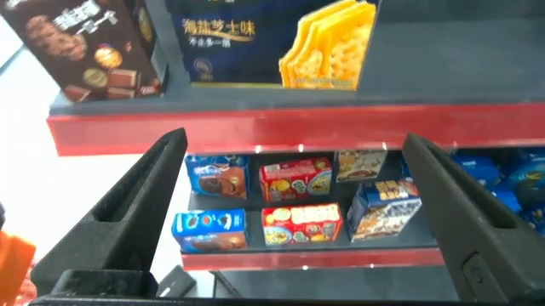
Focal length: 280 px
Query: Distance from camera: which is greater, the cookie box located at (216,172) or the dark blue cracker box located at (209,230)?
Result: the cookie box
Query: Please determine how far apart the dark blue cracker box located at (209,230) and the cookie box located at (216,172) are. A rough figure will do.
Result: approximately 5 inches
